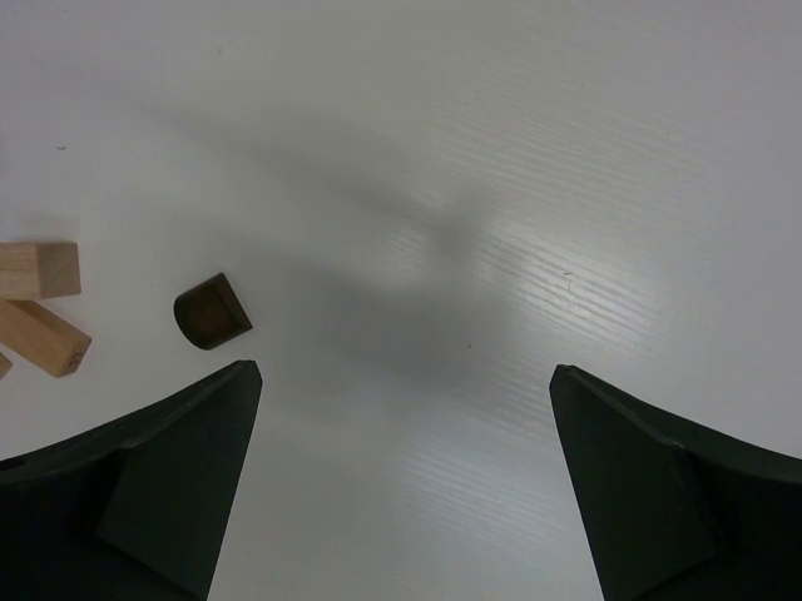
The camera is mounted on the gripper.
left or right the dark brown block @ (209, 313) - Left
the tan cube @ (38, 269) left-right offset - 18.9 centimeters to the left
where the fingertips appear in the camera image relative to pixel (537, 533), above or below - Above
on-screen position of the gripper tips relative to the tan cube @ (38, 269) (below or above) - Below
